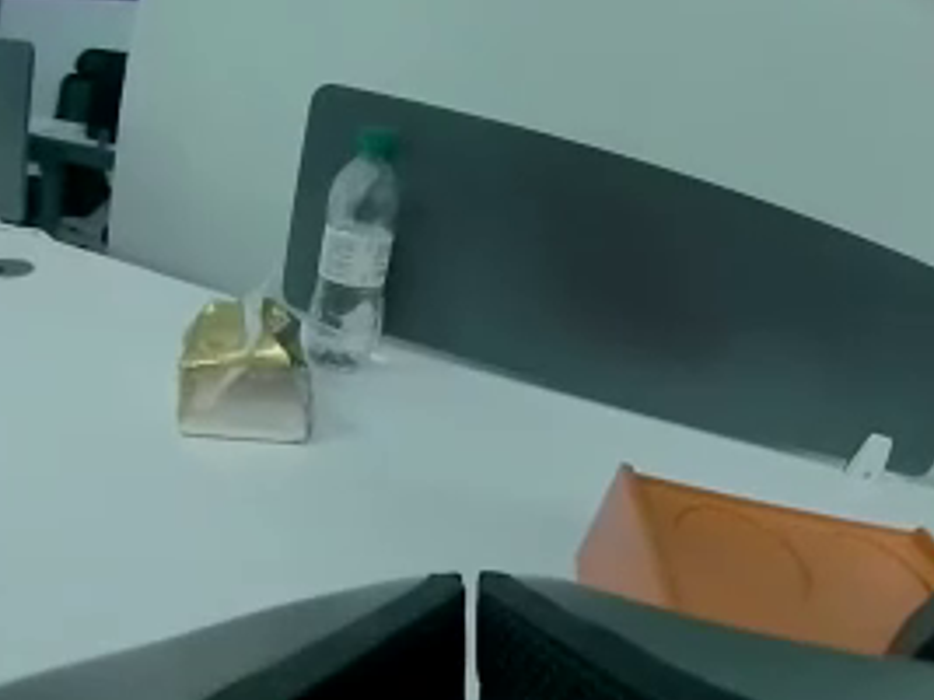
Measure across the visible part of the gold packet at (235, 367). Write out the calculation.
Real size ≈ 8.5 cm
Edges: (180, 367), (306, 367)
Size in pixels = 306 - 180 = 126 px
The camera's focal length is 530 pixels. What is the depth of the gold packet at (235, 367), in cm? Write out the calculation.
Depth = focal length * real size / size in pixels = 530 * 8.5 / 126 = 35.8 cm
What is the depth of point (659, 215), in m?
0.476
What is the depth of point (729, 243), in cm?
47.5
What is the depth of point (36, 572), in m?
0.206
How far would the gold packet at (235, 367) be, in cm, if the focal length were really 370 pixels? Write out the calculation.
Depth = focal length * real size / size in pixels = 370 * 8.5 / 126 = 25.0 cm
